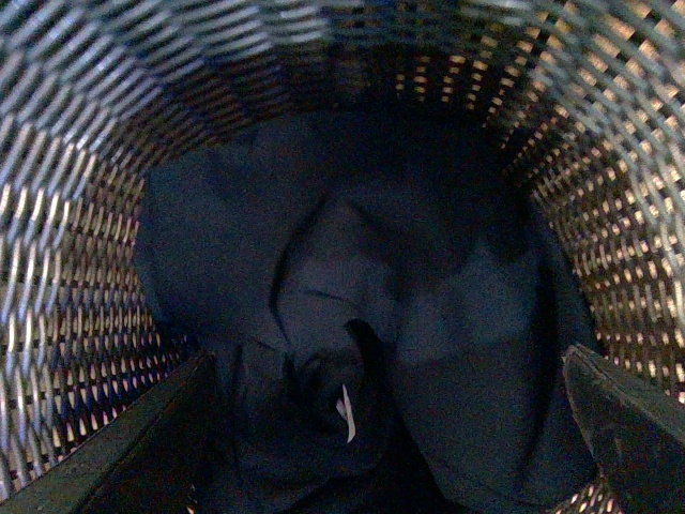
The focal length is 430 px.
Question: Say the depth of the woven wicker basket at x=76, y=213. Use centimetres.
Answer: 25.0

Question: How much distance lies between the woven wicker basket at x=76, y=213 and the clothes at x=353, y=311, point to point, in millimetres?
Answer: 174

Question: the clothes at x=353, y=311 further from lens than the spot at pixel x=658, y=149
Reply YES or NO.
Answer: YES

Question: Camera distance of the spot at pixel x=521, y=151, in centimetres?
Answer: 26.5

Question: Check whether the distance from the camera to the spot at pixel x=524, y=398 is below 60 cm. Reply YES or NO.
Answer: YES

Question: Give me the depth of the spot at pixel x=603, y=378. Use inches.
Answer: 3.4

